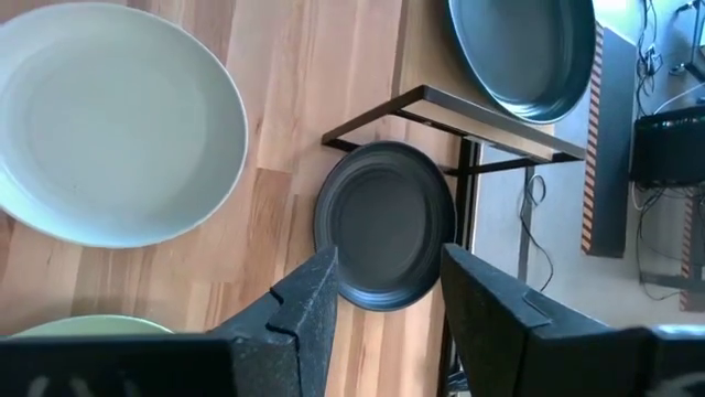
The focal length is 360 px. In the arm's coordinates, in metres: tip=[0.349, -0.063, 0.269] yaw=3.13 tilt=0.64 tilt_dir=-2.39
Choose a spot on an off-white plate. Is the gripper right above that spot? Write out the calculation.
Off-white plate: at (123, 120)
Where the gripper would land: (236, 233)
Offset right in the picture ≈ -0.099 m
Offset up in the picture ≈ 0.099 m
Picture right, in the arm's axes = (cos(yaw), sin(yaw)) = (cos(3.13), sin(3.13)) = (-1.000, 0.012)
Picture up, in the arm's axes = (-sin(yaw), cos(yaw)) = (-0.012, -1.000)
Move = offset right · picture right + offset up · picture up = -0.099 · (-1.000, 0.012) + 0.099 · (-0.012, -1.000) = (0.098, -0.100) m
Target = tip + move = (0.349, -0.063) + (0.098, -0.100) = (0.447, -0.163) m
Distance to move = √(0.098² + (-0.100)²) = 0.140 m
Lined up (within 0.02 m)? 0.140 ≥ 0.02, so no
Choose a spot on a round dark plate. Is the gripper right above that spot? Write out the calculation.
Round dark plate: at (386, 210)
Where the gripper would land: (236, 233)
Offset right in the picture ≈ 0.174 m
Offset up in the picture ≈ 0.026 m
Picture right, in the arm's axes = (cos(yaw), sin(yaw)) = (cos(3.13), sin(3.13)) = (-1.000, 0.012)
Picture up, in the arm's axes = (-sin(yaw), cos(yaw)) = (-0.012, -1.000)
Move = offset right · picture right + offset up · picture up = 0.174 · (-1.000, 0.012) + 0.026 · (-0.012, -1.000) = (-0.174, -0.024) m
Target = tip + move = (0.349, -0.063) + (-0.174, -0.024) = (0.175, -0.087) m
Distance to move = √((-0.174)² + (-0.024)²) = 0.176 m
Lined up (within 0.02 m)? 0.176 ≥ 0.02, so no
